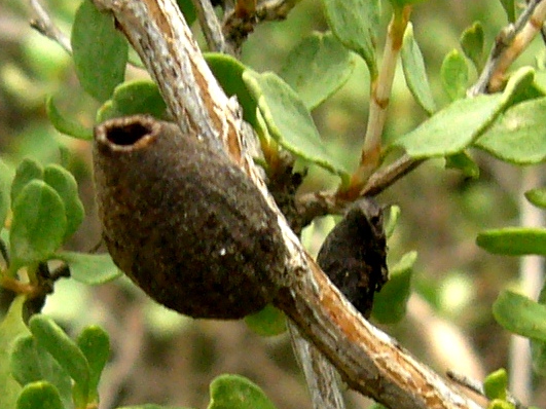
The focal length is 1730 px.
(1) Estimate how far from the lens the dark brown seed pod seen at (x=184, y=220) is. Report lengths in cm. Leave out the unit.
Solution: 16.8
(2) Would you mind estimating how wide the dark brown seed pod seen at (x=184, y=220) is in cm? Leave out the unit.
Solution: 1.5
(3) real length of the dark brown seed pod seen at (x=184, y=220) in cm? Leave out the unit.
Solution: 2.4
